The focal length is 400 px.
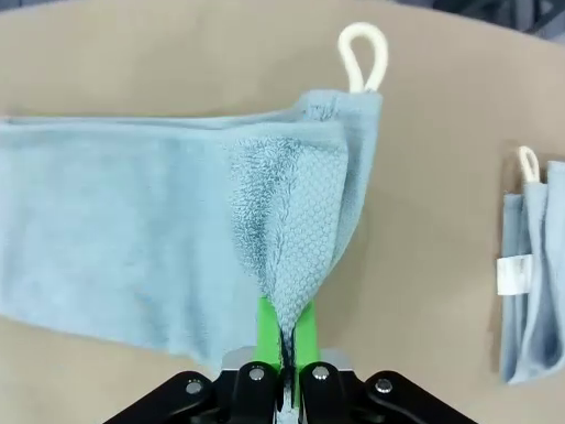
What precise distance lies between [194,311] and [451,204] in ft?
0.68

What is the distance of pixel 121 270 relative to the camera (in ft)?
0.92

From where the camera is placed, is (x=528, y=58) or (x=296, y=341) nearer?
(x=296, y=341)

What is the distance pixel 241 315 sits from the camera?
0.28m

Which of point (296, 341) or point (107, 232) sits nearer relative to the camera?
point (296, 341)

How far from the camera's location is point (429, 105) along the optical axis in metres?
0.27

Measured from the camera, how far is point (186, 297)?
284mm

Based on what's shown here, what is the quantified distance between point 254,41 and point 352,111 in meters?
0.15

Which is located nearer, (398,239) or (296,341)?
(296,341)

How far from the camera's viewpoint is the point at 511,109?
26.6 cm

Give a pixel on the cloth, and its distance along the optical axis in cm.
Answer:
[187,239], 27.8 cm

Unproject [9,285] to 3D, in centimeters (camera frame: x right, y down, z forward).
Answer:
(-23.9, 6.4, 28.6)

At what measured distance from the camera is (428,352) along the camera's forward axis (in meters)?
0.29

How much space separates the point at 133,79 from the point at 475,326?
12.86 inches

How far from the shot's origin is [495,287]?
28.6cm

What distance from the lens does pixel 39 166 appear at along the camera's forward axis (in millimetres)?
271

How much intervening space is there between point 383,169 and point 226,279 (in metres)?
0.14

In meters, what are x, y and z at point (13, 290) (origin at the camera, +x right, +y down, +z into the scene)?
(-0.234, 0.067, 0.287)
